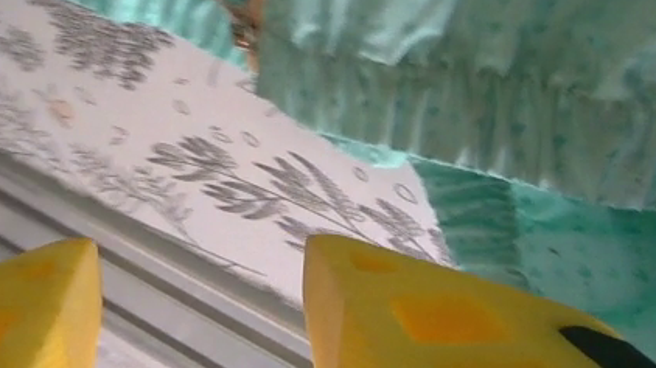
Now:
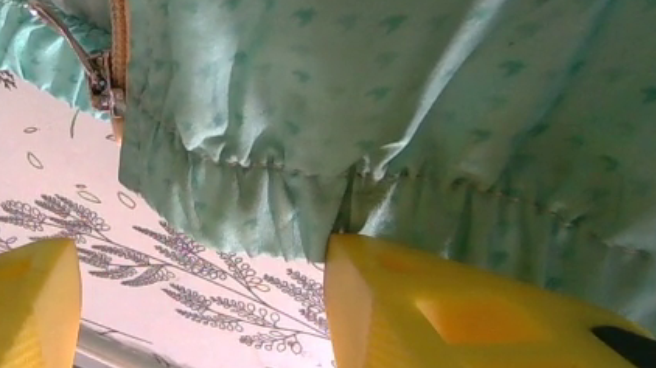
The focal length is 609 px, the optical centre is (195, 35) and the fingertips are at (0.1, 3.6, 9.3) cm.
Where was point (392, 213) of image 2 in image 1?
[436, 99]
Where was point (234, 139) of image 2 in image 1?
[326, 35]
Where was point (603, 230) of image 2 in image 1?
[589, 89]
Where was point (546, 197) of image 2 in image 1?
[548, 76]
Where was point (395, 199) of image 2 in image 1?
[438, 86]
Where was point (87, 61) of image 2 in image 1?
[231, 10]
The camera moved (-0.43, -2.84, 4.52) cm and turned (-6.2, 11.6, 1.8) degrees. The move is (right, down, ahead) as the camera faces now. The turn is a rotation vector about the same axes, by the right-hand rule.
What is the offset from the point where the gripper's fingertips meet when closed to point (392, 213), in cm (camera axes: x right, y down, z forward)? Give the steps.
In image 1: (436, 99)
Lens distortion: small
Corrected for the turn = (436, 99) rotated by (6.2, -11.6, -1.8) degrees = (302, 26)
Disparity in y = 26 - 213 = -187 px
Pixels from centre = 26 - 35 = -9 px
Depth = (focal length · move down - pixels from centre · move ahead) / disparity = (609 · (-2.84) - (-9) · 4.52) / (-187) = (-1729.56 - (-40.68)) / (-187) = -1688.88 / (-187) = 9.0 cm
Right of the camera = (x - centre x) · depth / focal length = (392 - 195) · 9.0 / 609 = 2.9 cm
Down from the camera = (y - centre y) · depth / focal length = (213 - 35) · 9.0 / 609 = 2.6 cm
Offset = (right, down, depth) - fingertips = (2.9, 2.6, 9.0) - (0.1, 3.6, 9.3) = (2.8, -1.0, -0.3) cm
Would closing now pinch that exact spot? maybe
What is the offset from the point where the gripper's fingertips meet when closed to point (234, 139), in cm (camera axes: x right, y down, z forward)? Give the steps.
In image 1: (326, 35)
Lens distortion: small
Corrected for the turn = (326, 35) rotated by (6.2, -11.6, -1.8) degrees = (200, -33)
Disparity in y = -33 - 139 = -172 px
Pixels from centre = -33 - 35 = -68 px
Depth = (focal length · move down - pixels from centre · move ahead) / disparity = (609 · (-2.84) - (-68) · 4.52) / (-172) = (-1729.56 - (-307.36)) / (-172) = -1422.2 / (-172) = 8.3 cm
Right of the camera = (x - centre x) · depth / focal length = (234 - 195) · 8.3 / 609 = 0.5 cm
Down from the camera = (y - centre y) · depth / focal length = (139 - 35) · 8.3 / 609 = 1.4 cm
Offset = (right, down, depth) - fingertips = (0.5, 1.4, 8.3) - (0.1, 3.6, 9.3) = (0.4, -2.2, -1.0) cm
Would closing now pinch that exact spot? no
